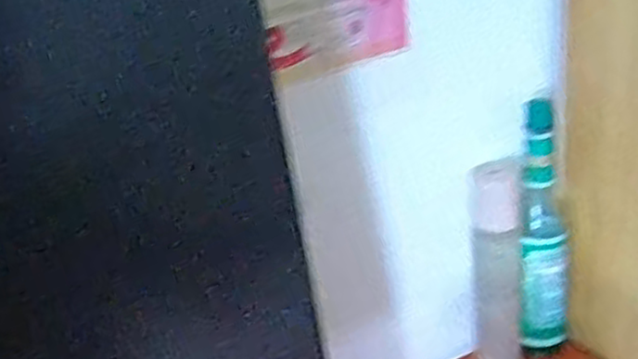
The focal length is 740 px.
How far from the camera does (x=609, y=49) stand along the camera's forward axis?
59.6 centimetres

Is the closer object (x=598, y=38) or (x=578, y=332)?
(x=598, y=38)

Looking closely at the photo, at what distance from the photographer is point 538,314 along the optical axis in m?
0.68

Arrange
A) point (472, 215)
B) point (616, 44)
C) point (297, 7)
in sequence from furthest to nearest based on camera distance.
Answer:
point (472, 215) → point (616, 44) → point (297, 7)

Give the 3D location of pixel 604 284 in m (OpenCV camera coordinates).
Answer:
(0.243, 0.089, 0.662)

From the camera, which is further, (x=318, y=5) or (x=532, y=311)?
(x=532, y=311)

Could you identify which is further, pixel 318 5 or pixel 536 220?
pixel 536 220

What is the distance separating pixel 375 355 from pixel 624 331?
211mm

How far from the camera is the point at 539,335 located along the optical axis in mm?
687

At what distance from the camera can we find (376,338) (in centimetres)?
66.8

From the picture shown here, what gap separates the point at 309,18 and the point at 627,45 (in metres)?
0.25

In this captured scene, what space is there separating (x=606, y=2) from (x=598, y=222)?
7.24 inches

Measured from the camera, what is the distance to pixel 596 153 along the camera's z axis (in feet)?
2.07

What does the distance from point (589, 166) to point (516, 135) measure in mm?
66

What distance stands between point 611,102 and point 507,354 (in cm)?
23.8

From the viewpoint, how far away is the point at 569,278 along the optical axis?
0.68m

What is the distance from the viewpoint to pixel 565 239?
0.67 metres

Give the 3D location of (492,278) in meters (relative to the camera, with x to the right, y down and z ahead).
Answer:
(0.151, 0.086, 0.668)

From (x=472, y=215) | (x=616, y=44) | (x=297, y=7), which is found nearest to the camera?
(x=297, y=7)

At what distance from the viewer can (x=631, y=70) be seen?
0.58 meters

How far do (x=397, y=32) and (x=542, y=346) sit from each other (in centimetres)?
32.2

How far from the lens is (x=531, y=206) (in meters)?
0.66

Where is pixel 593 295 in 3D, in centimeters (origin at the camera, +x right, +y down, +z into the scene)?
(23.7, 10.0, 67.2)
